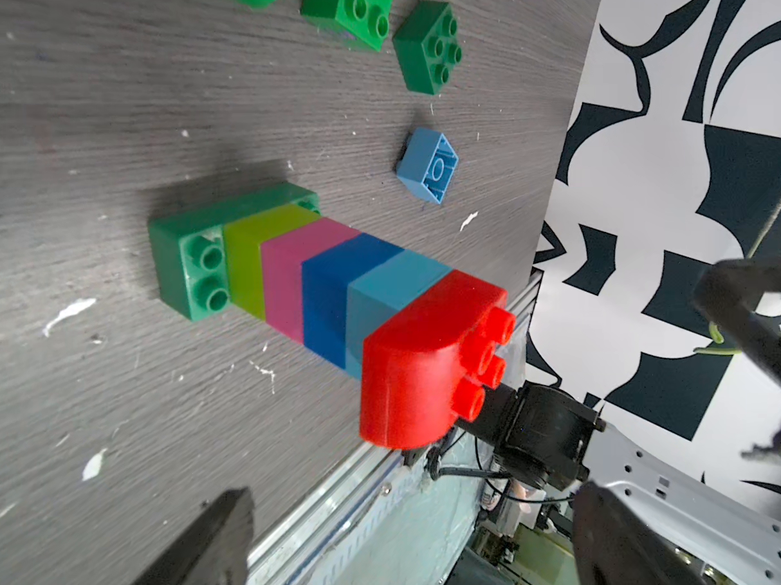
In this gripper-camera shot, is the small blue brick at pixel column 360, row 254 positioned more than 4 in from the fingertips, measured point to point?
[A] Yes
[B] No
B
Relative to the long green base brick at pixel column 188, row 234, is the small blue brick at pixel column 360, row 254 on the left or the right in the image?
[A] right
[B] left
A
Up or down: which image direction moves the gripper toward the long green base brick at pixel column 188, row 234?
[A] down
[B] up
B
